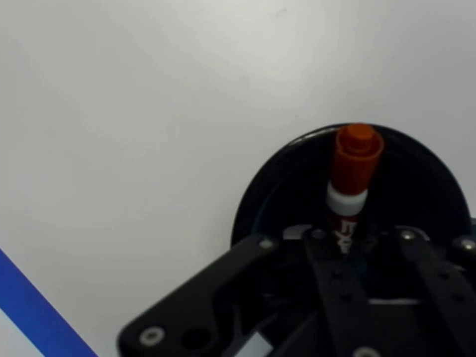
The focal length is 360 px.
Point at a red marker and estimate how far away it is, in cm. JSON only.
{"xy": [354, 168], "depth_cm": 13.2}
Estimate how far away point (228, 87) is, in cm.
23.6
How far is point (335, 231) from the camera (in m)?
0.15
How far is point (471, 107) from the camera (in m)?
0.24
